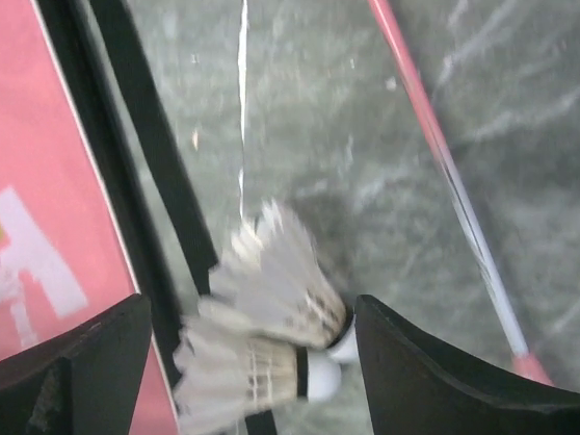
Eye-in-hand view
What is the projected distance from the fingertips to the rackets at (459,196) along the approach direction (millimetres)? approx. 57 millimetres
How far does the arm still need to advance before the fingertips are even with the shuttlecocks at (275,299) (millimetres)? approx. 25 millimetres
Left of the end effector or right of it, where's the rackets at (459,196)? right
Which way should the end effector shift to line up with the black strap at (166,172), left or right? left
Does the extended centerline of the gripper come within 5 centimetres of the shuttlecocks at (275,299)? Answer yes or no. yes
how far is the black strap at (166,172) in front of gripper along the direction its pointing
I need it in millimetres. approx. 103 millimetres
